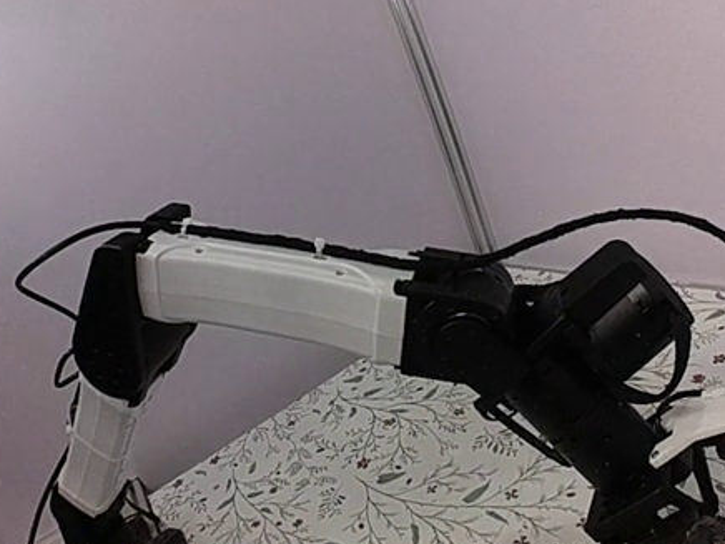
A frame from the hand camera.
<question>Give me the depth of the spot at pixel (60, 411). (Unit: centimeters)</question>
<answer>71.5 centimeters</answer>
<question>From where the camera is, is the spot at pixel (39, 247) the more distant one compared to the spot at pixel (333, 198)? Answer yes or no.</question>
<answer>no</answer>
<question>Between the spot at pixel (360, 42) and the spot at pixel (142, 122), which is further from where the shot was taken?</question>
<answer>the spot at pixel (360, 42)</answer>
